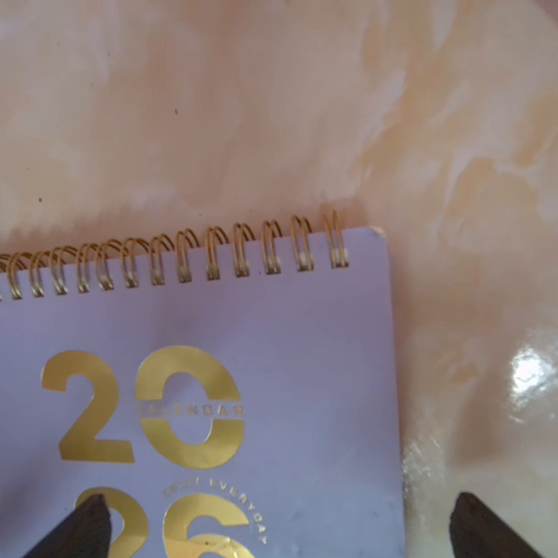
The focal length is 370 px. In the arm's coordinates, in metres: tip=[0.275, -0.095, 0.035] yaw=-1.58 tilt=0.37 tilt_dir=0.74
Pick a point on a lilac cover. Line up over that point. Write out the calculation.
Lilac cover: at (298, 332)
Going straight down, the gripper lands at: (294, 472)
Offset right in the picture ≈ 0.001 m
Offset up in the picture ≈ 0.041 m
Picture right, in the arm's axes = (cos(yaw), sin(yaw)) = (cos(-1.58), sin(-1.58)) = (-0.009, -1.000)
Picture up, in the arm's axes = (-sin(yaw), cos(yaw)) = (1.000, -0.009)
Move = offset right × picture right + offset up × picture up = 0.001 × (-0.009, -1.000) + 0.041 × (1.000, -0.009) = (0.041, -0.001) m
Goal = tip + move = (0.275, -0.095) + (0.041, -0.001) = (0.316, -0.096) m
Distance to move = √(0.041² + (-0.001)²) = 0.041 m
Already lined up (within 0.02 m)? 0.041 ≥ 0.02, so no
